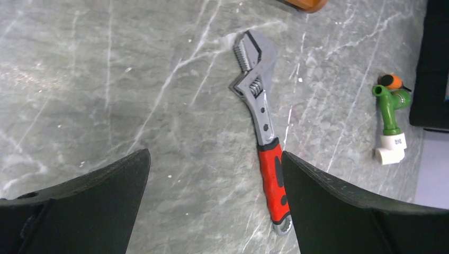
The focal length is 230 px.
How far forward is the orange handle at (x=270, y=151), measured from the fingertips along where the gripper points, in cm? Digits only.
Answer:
6.5
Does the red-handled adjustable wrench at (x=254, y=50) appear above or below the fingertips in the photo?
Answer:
Above
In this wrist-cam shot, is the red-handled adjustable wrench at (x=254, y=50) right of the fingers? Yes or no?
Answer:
Yes
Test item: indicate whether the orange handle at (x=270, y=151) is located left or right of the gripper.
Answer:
right
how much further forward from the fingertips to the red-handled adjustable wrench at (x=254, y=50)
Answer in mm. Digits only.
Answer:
132
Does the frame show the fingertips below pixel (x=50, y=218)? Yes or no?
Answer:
No
